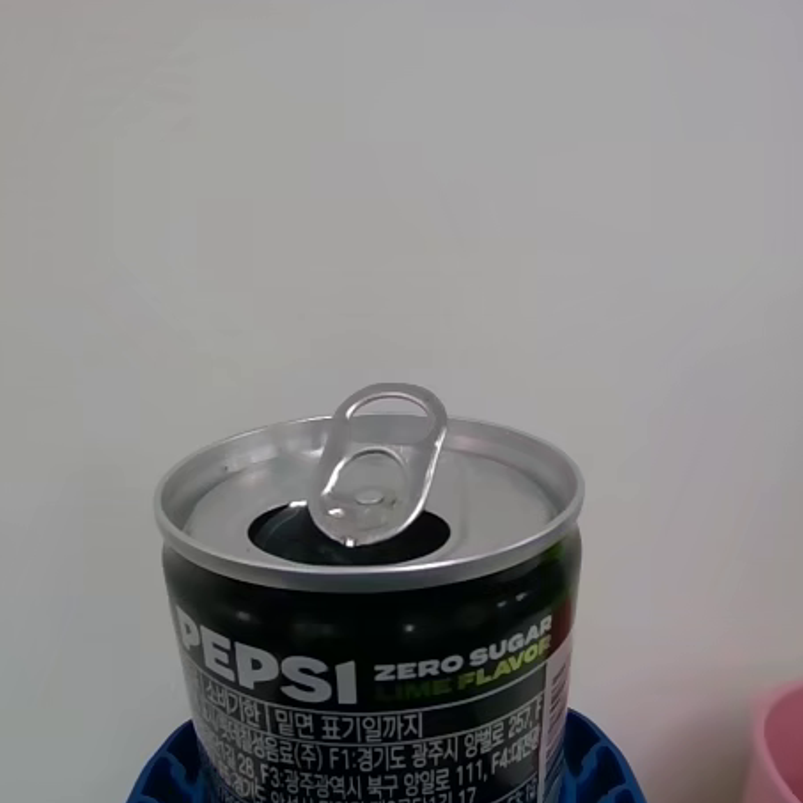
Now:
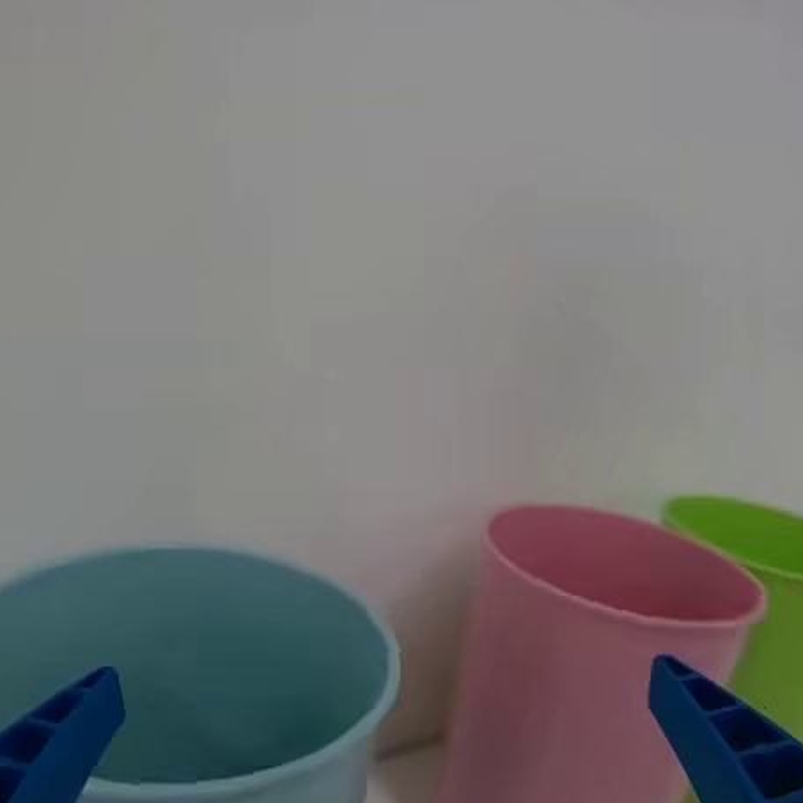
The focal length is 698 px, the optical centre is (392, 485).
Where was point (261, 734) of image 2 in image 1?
out of view
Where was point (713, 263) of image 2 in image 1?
out of view
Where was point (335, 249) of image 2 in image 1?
[549, 377]
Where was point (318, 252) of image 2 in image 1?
[525, 385]
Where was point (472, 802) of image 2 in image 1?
out of view
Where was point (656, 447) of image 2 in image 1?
out of view
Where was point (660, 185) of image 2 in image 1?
out of view
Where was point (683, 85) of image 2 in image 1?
out of view
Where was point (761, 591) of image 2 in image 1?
out of view
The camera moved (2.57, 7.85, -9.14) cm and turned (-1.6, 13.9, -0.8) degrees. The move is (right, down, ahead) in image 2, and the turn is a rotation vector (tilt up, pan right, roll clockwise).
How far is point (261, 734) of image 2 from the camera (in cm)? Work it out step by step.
Same point in image 1: out of view, so can't triangulate
Estimated depth ≈ 35.3 cm
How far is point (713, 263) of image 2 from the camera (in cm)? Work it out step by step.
Same point in image 1: out of view, so can't triangulate
Estimated depth ≈ 52.2 cm
